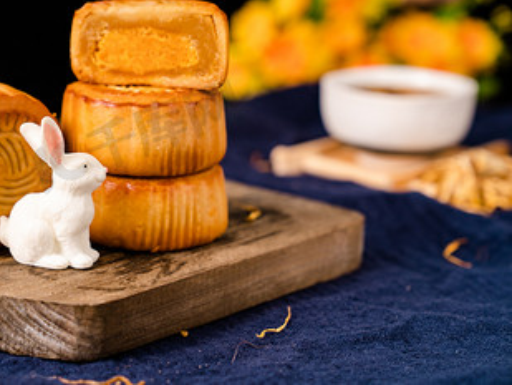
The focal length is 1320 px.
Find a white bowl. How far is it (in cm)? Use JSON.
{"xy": [401, 112], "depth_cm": 56.3}
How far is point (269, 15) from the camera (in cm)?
66.7
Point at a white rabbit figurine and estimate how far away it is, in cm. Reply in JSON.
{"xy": [55, 206], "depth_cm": 41.0}
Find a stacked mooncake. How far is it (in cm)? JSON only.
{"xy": [151, 118], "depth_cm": 42.0}
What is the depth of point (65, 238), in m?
0.412
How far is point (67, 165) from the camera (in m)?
0.409
